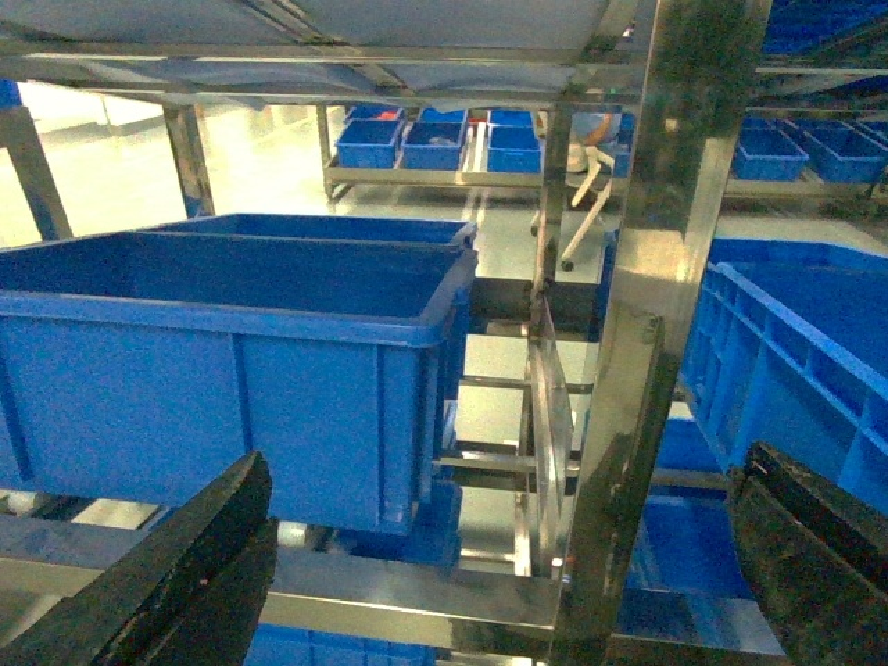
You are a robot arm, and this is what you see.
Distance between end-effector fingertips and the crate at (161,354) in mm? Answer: 366 mm.
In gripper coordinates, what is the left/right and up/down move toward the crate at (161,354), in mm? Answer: Left: 213 mm; down: 136 mm.
